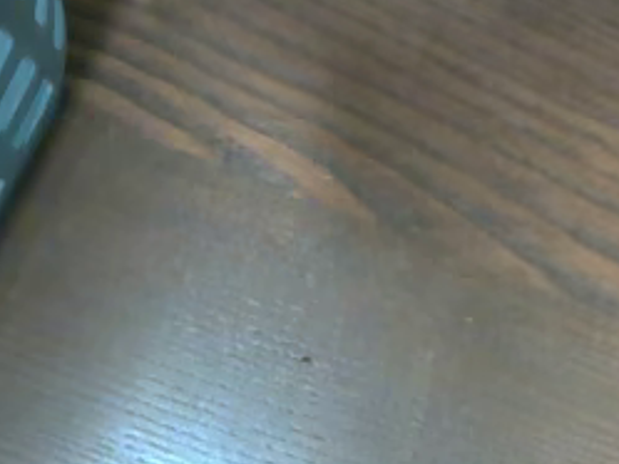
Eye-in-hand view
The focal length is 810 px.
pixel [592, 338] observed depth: 30cm
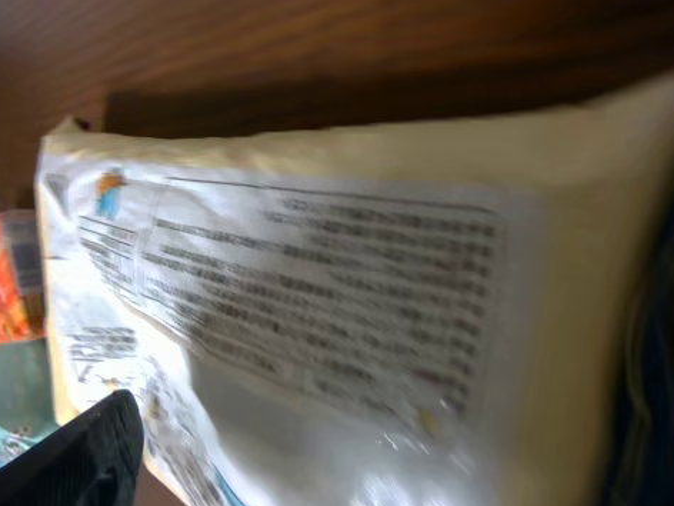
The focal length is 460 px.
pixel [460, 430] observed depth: 7cm
